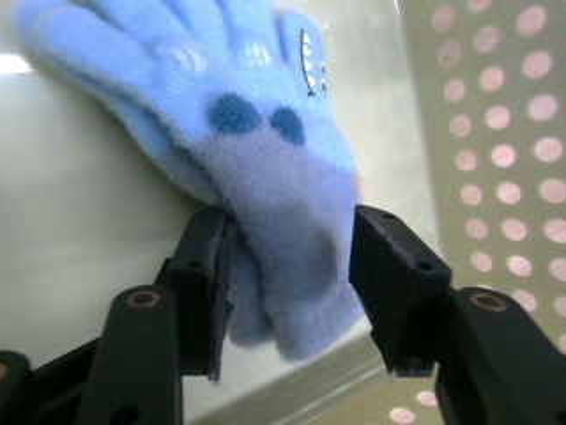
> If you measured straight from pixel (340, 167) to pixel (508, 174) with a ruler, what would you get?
3.4 inches
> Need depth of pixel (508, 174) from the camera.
6.1 inches
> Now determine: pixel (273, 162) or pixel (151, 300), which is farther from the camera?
pixel (273, 162)
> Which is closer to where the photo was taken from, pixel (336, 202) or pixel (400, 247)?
pixel (400, 247)
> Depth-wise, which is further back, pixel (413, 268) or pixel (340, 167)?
pixel (340, 167)
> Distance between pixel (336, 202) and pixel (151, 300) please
2.3 inches
